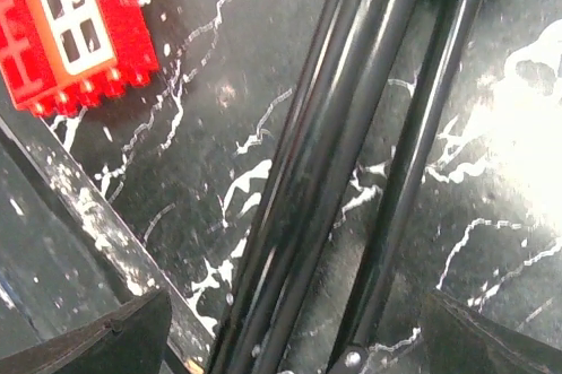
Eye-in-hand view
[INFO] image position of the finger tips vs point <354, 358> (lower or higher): higher
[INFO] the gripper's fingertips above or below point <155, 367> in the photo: above
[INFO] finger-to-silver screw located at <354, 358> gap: 5 centimetres
